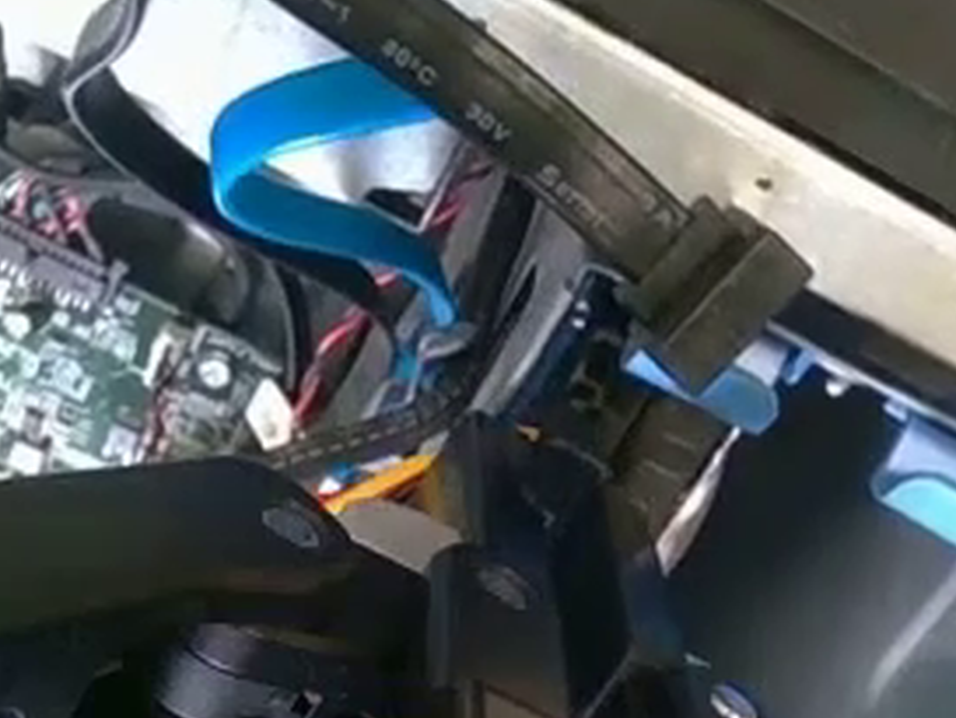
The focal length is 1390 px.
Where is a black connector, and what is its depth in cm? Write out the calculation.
Location: (733, 271)
Edge pixels: (650, 346), (766, 229)
Apparent span = √((766 − 650)² + (346 − 229)²) = 165 px
True span ≈ 1.3 cm
Depth = focal length × true span / apparent span = 1390 × 1.3 / 165 = 11.0 cm
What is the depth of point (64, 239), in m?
0.280
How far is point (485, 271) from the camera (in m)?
0.188
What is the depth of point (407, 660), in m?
0.110
